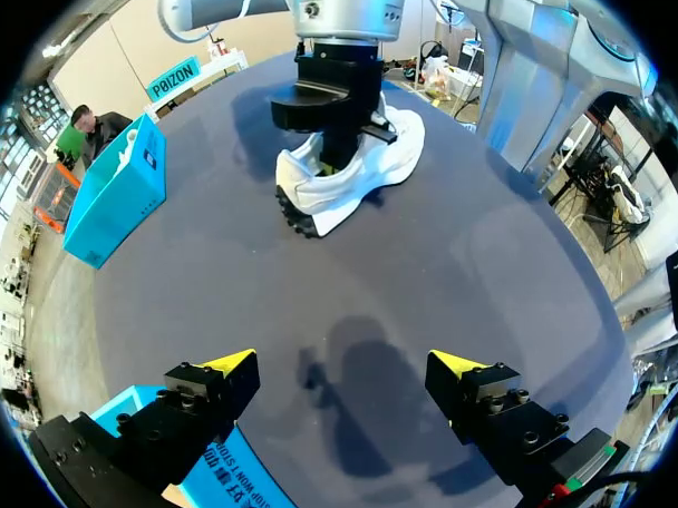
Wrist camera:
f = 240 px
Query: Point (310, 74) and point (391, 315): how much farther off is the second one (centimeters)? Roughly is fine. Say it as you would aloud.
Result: nine centimetres
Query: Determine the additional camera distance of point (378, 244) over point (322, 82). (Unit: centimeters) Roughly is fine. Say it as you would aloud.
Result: thirteen centimetres
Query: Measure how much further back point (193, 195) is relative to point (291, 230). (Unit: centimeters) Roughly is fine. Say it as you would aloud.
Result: seven centimetres
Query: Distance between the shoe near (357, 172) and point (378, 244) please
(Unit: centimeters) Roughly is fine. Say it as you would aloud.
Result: ten centimetres
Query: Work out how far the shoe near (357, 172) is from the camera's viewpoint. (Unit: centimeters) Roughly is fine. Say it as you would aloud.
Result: twenty-eight centimetres
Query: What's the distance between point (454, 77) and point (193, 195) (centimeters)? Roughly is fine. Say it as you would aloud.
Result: two hundred thirty-four centimetres
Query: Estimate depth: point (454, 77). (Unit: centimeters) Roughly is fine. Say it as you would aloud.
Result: one hundred fifty-four centimetres
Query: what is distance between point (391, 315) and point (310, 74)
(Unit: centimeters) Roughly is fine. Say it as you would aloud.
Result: twenty-eight centimetres
